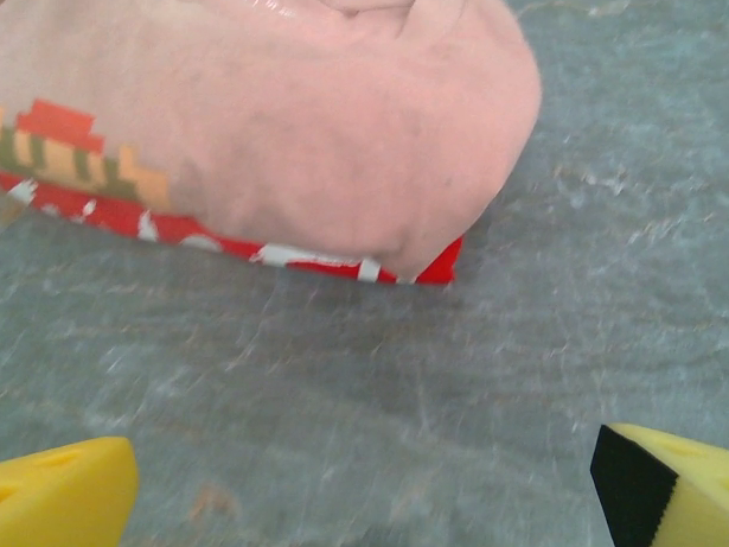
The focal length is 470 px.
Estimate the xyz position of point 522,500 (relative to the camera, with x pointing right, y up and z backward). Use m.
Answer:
(0.059, -0.084, -0.173)

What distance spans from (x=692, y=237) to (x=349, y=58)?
0.617 feet

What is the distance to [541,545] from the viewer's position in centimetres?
16.5

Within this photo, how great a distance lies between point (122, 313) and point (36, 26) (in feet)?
0.431

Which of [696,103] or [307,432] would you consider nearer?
[307,432]

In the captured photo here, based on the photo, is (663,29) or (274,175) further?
(663,29)

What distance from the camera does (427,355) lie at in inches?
8.00

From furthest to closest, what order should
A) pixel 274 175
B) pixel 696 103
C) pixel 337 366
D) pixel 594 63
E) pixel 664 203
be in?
pixel 594 63
pixel 696 103
pixel 664 203
pixel 337 366
pixel 274 175

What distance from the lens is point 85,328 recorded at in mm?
212

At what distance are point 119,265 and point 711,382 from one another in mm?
275

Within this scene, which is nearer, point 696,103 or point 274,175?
point 274,175

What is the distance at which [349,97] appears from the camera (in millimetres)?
175

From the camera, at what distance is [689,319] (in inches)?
8.26

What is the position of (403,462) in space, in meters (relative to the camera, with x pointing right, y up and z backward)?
(0.015, -0.073, -0.181)

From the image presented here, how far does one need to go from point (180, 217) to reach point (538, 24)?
0.920 feet

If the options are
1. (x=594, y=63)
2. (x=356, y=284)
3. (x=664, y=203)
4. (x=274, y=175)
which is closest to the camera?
(x=274, y=175)

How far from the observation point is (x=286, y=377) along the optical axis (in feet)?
0.652

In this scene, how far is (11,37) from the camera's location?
0.199 meters

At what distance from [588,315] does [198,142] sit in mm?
182

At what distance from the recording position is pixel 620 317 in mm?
211

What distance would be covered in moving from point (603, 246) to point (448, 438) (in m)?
0.125

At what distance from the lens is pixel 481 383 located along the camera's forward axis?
196mm

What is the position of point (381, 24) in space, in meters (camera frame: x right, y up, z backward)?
(0.008, 0.125, -0.234)
